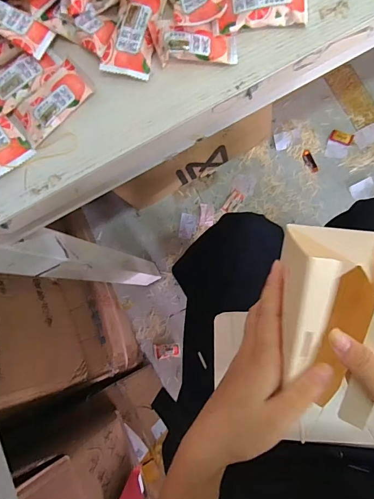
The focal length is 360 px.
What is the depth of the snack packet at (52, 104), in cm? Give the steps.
Endpoints: (22, 131), (82, 74)
True size ≈ 6.8 cm
Size in the image = √((82 − 22)² + (131 − 74)²) = 83 px
Depth = focal length × true size ÷ size in the image = 360 × 6.8 ÷ 83 = 29.5 cm
